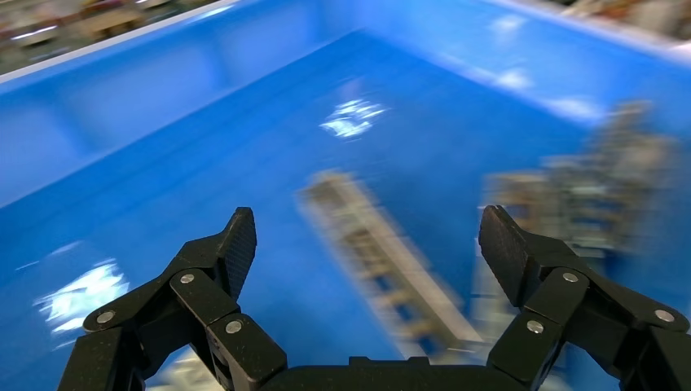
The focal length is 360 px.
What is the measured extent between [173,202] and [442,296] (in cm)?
20.4

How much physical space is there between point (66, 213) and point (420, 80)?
0.328 metres

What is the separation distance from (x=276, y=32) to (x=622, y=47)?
299mm

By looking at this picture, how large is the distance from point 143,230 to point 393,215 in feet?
0.588

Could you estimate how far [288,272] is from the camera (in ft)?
0.740

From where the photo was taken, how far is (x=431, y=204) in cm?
25.7

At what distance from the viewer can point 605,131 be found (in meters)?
0.265

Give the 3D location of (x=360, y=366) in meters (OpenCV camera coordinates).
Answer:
(0.003, 0.035, 0.073)

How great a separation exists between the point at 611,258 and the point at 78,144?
390 millimetres

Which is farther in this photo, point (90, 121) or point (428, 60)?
point (428, 60)

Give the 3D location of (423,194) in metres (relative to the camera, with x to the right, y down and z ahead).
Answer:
(0.057, -0.004, 0.263)

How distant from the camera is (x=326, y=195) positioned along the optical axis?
0.869ft

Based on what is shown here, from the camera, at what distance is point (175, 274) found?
0.107 m

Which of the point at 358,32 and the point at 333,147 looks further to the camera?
the point at 358,32

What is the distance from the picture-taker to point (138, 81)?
0.288 metres

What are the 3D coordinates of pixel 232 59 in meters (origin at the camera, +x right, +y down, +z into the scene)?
(-0.109, -0.134, 0.338)

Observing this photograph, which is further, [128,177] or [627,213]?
[128,177]

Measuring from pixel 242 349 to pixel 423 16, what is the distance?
1.252ft

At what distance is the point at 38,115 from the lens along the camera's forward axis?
253 mm

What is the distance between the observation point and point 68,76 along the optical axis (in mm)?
254

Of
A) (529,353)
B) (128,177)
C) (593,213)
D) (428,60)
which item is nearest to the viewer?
(529,353)

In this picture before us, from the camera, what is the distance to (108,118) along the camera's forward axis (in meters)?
0.288

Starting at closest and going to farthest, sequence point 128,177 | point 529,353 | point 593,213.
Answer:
point 529,353 < point 593,213 < point 128,177
